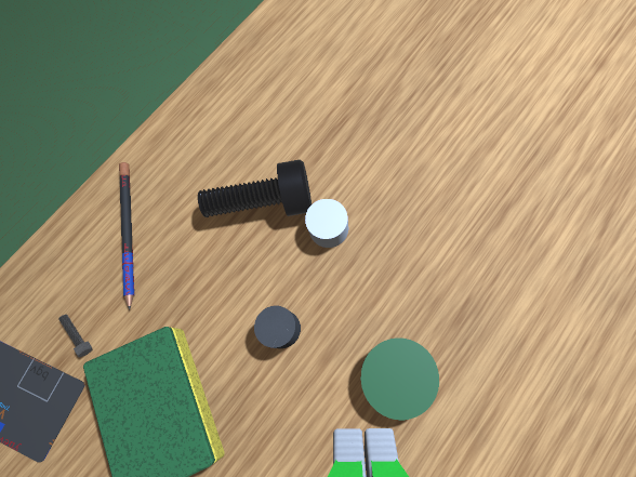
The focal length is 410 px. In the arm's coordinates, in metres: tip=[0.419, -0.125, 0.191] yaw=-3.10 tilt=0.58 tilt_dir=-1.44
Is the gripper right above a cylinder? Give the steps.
Cylinder: pixel (399, 379)
Spot straight below the gripper: (362, 402)
Gap right in the image ≈ 0.024 m
Gap up in the image ≈ 0.016 m
Image right, in the arm's axes = (cos(yaw), sin(yaw)) = (cos(-3.10), sin(-3.10)) = (-0.999, -0.042)
Image up, in the arm's axes = (-sin(yaw), cos(yaw)) = (0.042, -0.999)
Move = gap right × image right + gap up × image up = 0.024 × (-0.999, -0.042) + 0.016 × (0.042, -0.999) = (-0.023, -0.017) m
New position = tip + move = (0.419, -0.125) + (-0.023, -0.017) = (0.396, -0.142) m
Distance to move = √((-0.023)² + (-0.017)²) = 0.029 m
Lined up (within 0.02 m)? 0.029 ≥ 0.02, so no
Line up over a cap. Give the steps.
Cap: pixel (327, 223)
Spot straight below the gripper: (362, 402)
Gap right in the image ≈ -0.021 m
Gap up in the image ≈ 0.117 m
Image right, in the arm's axes = (cos(yaw), sin(yaw)) = (cos(-3.10), sin(-3.10)) = (-0.999, -0.042)
Image up, in the arm's axes = (-sin(yaw), cos(yaw)) = (0.042, -0.999)
Move = gap right × image right + gap up × image up = -0.021 × (-0.999, -0.042) + 0.117 × (0.042, -0.999) = (0.026, -0.116) m
New position = tip + move = (0.419, -0.125) + (0.026, -0.116) = (0.445, -0.241) m
Distance to move = √(0.026² + (-0.116)²) = 0.119 m
Already lined up (within 0.02 m)? 0.119 ≥ 0.02, so no
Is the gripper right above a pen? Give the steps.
Pen: pixel (127, 234)
Spot straight below the gripper: (362, 402)
Gap right in the image ≈ -0.169 m
Gap up in the image ≈ 0.117 m
Image right, in the arm's axes = (cos(yaw), sin(yaw)) = (cos(-3.10), sin(-3.10)) = (-0.999, -0.042)
Image up, in the arm's axes = (-sin(yaw), cos(yaw)) = (0.042, -0.999)
Move = gap right × image right + gap up × image up = -0.169 × (-0.999, -0.042) + 0.117 × (0.042, -0.999) = (0.174, -0.110) m
New position = tip + move = (0.419, -0.125) + (0.174, -0.110) = (0.593, -0.235) m
Distance to move = √(0.174² + (-0.110)²) = 0.206 m
Lined up (within 0.02 m)? 0.206 ≥ 0.02, so no
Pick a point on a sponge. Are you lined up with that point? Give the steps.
Sponge: pixel (151, 413)
Spot straight below the gripper: (362, 402)
Gap right in the image ≈ -0.127 m
Gap up in the image ≈ -0.003 m
Image right, in the arm's axes = (cos(yaw), sin(yaw)) = (cos(-3.10), sin(-3.10)) = (-0.999, -0.042)
Image up, in the arm's axes = (-sin(yaw), cos(yaw)) = (0.042, -0.999)
Move = gap right × image right + gap up × image up = -0.127 × (-0.999, -0.042) + (-0.003) × (0.042, -0.999) = (0.127, 0.008) m
New position = tip + move = (0.419, -0.125) + (0.127, 0.008) = (0.546, -0.117) m
Distance to move = √(0.127² + 0.008²) = 0.127 m
Lined up (within 0.02 m)? 0.127 ≥ 0.02, so no
